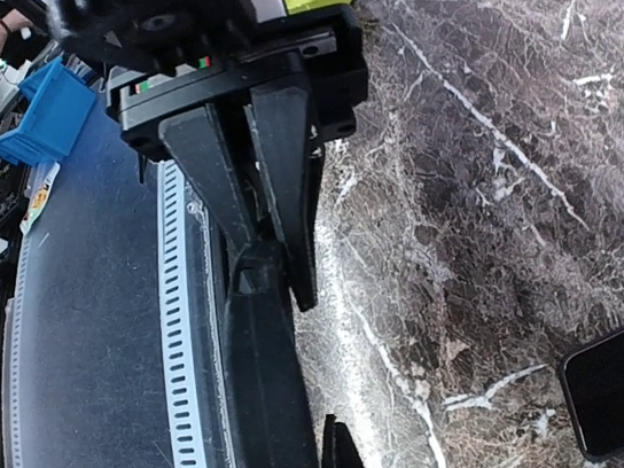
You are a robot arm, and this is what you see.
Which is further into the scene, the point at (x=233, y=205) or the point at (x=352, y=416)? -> the point at (x=352, y=416)
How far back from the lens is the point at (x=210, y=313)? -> 33.2 cm
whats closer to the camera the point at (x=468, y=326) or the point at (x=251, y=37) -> the point at (x=251, y=37)
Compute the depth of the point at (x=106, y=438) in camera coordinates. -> 33.7 cm
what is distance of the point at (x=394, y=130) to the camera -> 32.1 cm
